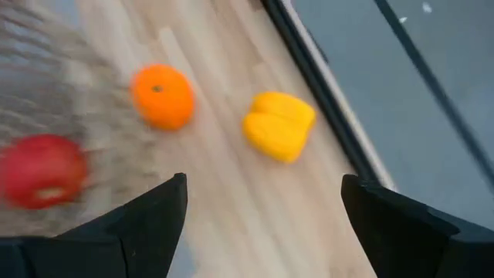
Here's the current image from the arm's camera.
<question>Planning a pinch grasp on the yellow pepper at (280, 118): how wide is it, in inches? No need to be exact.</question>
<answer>It measures about 3 inches.</answer>
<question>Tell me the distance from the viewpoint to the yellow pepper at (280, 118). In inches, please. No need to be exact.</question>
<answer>Roughly 11 inches from the viewpoint.</answer>
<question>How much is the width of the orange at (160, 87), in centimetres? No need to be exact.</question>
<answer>Around 7 centimetres across.</answer>
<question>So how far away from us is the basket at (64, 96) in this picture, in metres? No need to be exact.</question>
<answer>About 0.30 metres.</answer>
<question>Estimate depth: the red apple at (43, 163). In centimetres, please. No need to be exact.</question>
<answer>The camera is 24 centimetres from the red apple at (43, 163).</answer>
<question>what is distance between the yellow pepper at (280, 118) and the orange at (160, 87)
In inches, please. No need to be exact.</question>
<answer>Around 5 inches.</answer>
